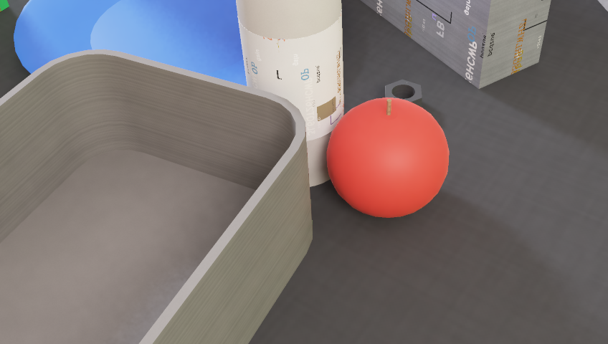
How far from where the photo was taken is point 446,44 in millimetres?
557

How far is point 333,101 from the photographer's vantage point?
444 millimetres

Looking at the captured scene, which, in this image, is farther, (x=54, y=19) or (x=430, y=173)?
(x=54, y=19)

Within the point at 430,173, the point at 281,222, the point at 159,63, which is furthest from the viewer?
the point at 159,63

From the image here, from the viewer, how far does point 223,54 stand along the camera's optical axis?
0.59 metres

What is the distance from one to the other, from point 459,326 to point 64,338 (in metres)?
0.22

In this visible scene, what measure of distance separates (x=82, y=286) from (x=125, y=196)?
7.4cm

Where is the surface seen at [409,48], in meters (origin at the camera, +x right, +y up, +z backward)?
(0.085, 0.100, -0.588)

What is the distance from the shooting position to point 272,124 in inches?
16.76

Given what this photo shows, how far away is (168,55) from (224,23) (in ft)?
0.20

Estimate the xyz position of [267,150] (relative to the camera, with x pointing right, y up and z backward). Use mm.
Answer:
(-22, 13, -444)

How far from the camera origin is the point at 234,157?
464mm

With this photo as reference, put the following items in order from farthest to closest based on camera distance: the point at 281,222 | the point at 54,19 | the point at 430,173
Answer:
the point at 54,19 → the point at 430,173 → the point at 281,222

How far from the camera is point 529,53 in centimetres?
55.0

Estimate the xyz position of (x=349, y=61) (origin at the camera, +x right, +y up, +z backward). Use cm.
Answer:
(3.6, 8.7, -57.9)

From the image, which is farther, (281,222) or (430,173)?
(430,173)

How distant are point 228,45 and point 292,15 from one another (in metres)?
0.22

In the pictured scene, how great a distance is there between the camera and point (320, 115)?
0.44m

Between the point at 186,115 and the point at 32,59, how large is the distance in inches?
7.27

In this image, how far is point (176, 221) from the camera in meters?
0.46

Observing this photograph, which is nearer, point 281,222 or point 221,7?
point 281,222

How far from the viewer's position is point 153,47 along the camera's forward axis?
0.60 m

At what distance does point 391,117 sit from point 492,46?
145 millimetres
